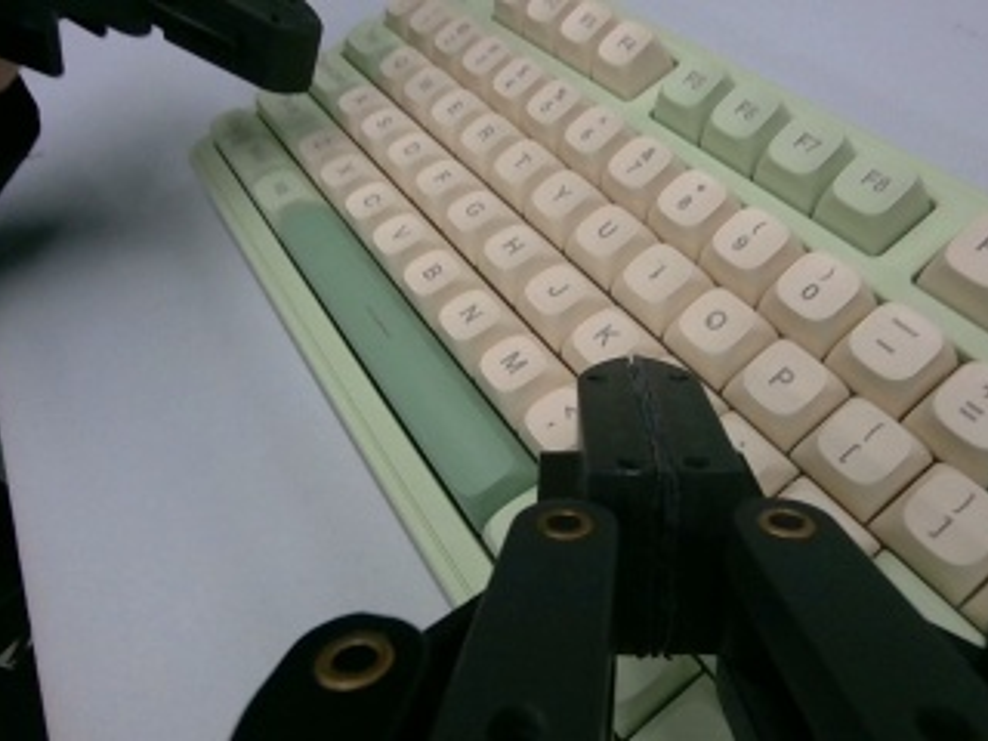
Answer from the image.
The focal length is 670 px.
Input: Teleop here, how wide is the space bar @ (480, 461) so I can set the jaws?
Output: 0.016 meters
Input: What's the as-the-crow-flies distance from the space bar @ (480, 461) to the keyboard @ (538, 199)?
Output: 0.073 meters
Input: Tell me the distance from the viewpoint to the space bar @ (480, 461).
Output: 0.139 meters
